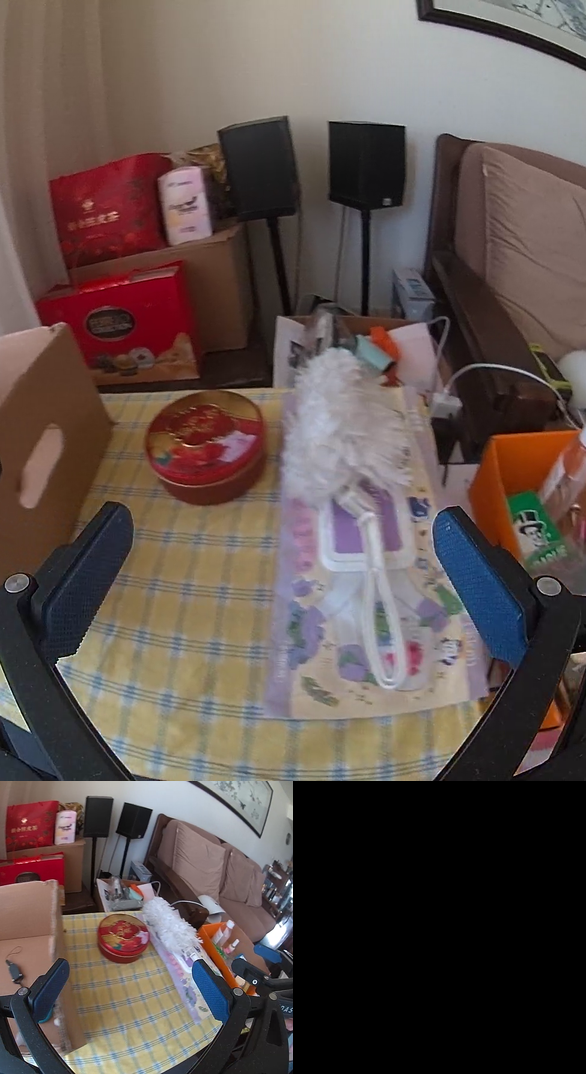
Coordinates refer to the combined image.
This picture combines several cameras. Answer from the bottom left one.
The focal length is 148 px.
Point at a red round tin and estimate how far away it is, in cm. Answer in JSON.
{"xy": [123, 940], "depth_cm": 28.8}
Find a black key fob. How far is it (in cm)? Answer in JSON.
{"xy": [14, 972], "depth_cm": 20.5}
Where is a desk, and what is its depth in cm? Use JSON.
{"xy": [122, 993], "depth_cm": 25.3}
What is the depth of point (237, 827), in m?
1.089
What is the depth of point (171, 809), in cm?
88.2
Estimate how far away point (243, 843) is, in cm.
125.0
